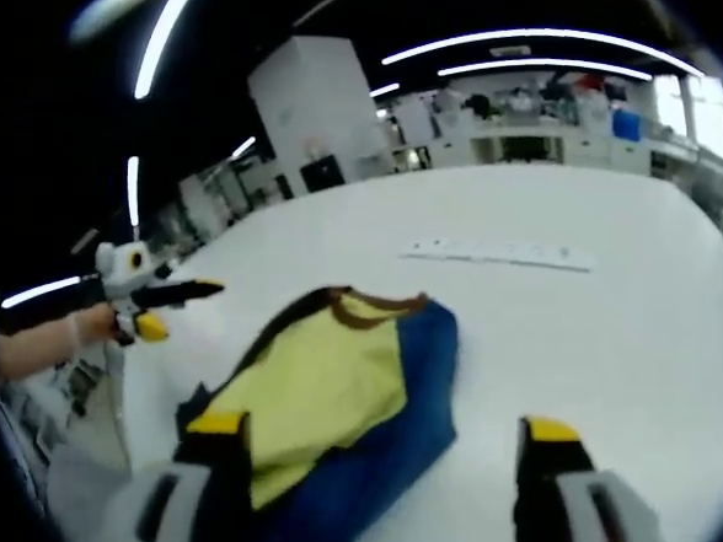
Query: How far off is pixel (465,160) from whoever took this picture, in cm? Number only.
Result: 195.0
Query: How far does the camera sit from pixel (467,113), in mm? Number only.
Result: 1900
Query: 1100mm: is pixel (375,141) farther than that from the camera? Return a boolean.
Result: True
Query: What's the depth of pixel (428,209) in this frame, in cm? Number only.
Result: 55.6
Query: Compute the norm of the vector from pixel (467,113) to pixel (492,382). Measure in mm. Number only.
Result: 2472
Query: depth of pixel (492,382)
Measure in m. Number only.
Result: 0.178
